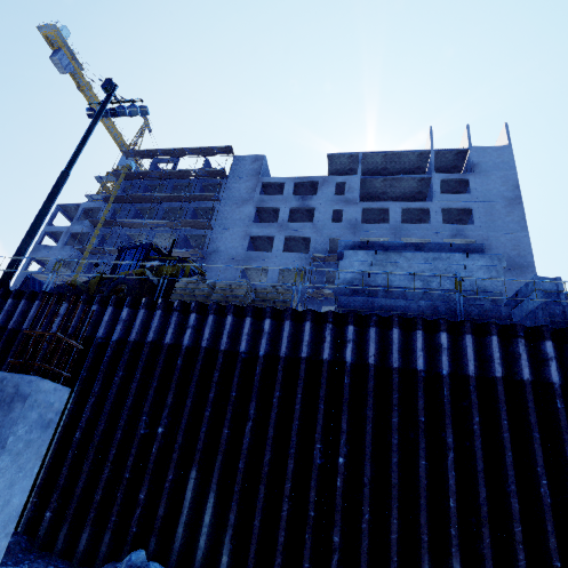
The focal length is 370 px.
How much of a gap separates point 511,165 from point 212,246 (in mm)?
33337

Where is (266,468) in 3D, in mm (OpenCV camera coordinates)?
(-363, 3746, 7379)

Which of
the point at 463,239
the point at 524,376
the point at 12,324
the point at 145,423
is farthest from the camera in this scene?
the point at 463,239

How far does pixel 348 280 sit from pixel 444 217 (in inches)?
1389

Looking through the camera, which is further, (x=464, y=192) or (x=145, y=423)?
(x=464, y=192)

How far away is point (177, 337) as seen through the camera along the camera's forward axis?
9290 mm

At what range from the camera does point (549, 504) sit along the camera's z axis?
6.47 meters

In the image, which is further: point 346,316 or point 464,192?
point 464,192

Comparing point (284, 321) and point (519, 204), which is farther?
point (519, 204)

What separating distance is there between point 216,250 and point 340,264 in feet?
105

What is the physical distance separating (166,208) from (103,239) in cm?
953

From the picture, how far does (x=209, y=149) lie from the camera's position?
47.4 m

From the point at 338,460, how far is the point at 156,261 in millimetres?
10749

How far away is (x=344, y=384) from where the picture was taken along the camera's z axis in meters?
7.98

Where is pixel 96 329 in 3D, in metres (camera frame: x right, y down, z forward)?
(-5.16, 1.26, 9.80)

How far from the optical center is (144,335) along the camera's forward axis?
374 inches

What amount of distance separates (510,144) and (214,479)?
47.4 meters

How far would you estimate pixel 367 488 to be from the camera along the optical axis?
6958 mm

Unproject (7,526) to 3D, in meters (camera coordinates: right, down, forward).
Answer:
(-3.06, 2.68, 3.87)

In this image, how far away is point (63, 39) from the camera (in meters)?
52.7

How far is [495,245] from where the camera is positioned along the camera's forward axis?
117 feet

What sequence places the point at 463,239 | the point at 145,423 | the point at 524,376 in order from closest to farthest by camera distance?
the point at 524,376 < the point at 145,423 < the point at 463,239

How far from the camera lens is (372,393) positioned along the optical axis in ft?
25.6
